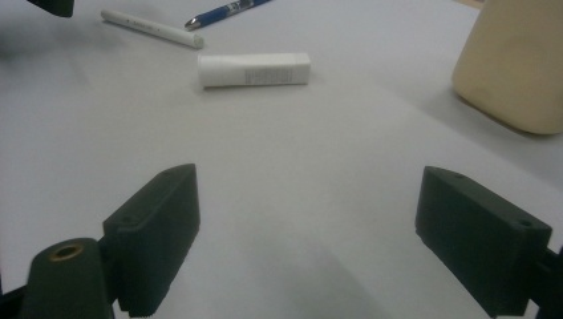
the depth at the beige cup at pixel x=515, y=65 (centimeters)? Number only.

18

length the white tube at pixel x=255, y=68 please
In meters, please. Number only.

0.09

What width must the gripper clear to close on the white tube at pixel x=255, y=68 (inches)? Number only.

1

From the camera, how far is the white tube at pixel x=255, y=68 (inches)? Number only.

9

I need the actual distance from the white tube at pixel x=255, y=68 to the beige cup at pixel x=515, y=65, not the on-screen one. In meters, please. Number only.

0.18

